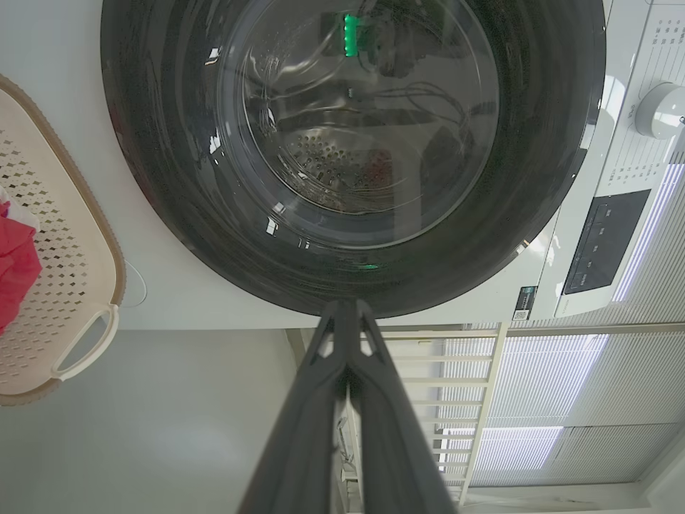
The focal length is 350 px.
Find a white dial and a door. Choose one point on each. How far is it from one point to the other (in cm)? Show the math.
White dial: at (663, 109), depth ~ 35.3 cm
Door: at (543, 143), depth ~ 34.6 cm
Gap in the image plane ~ 14.3 cm
Depth gap = 35.3 - 34.6 = 0.7 cm
Total distance = sqrt(gap in the image plane**2 + depth gap**2) = sqrt(14.3**2 + 0.7**2) = 14.3 cm
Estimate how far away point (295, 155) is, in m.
0.429
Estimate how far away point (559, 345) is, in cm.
194.7
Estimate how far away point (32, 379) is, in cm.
34.4
